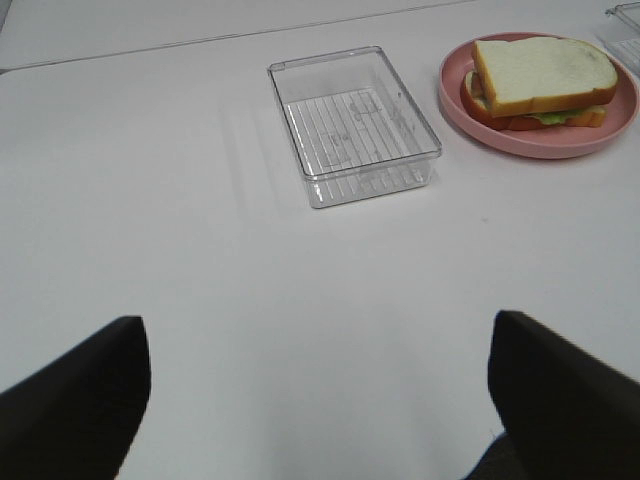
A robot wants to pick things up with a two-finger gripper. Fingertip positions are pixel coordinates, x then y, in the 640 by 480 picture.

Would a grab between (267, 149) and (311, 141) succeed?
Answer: Yes

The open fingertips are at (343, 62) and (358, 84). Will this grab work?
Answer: Yes

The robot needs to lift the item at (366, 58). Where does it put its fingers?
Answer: [[267, 144], [307, 135]]

